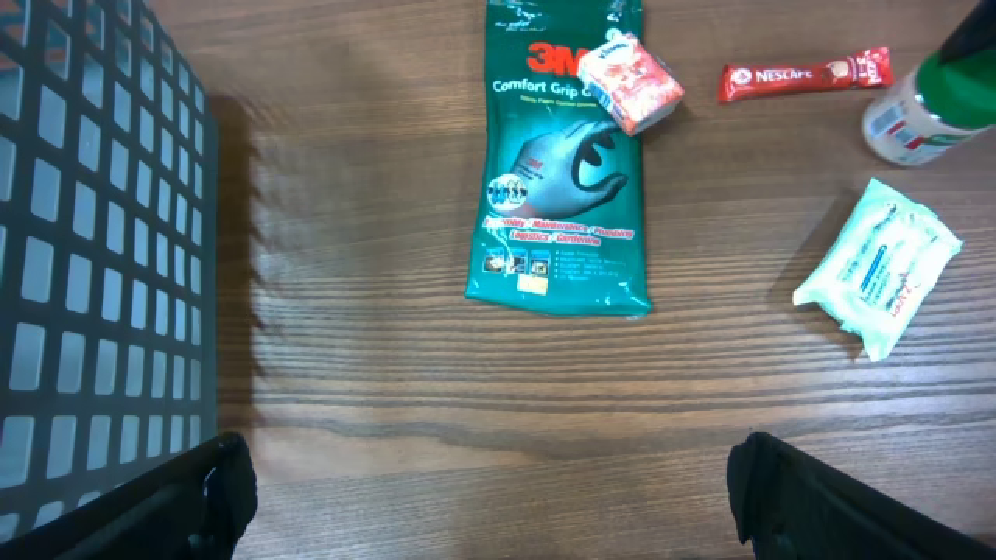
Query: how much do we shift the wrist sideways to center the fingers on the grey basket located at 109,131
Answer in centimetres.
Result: 20.6 centimetres to the left
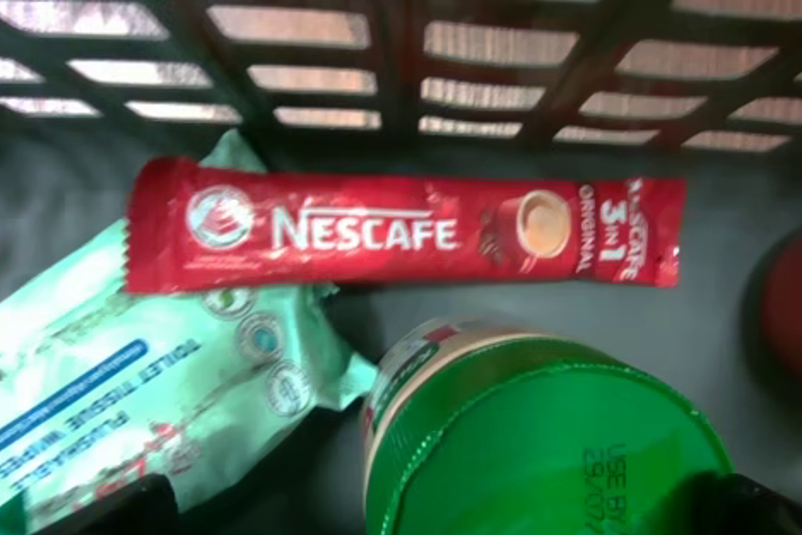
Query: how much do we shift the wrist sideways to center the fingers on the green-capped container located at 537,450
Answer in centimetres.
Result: 1.5 centimetres to the right
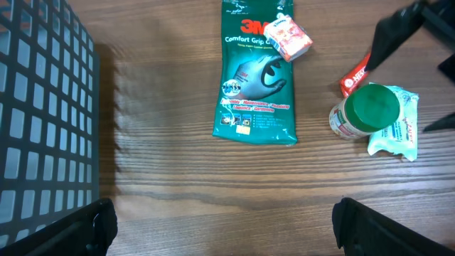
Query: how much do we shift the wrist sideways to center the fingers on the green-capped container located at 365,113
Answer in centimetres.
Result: 18.6 centimetres to the right
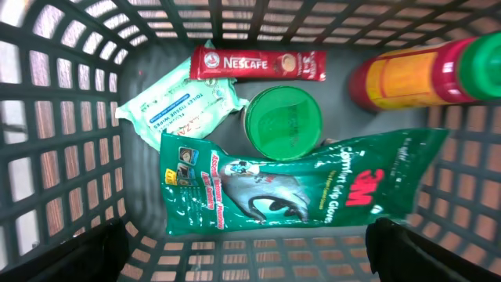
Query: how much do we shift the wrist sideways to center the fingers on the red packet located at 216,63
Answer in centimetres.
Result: 3.4 centimetres to the left
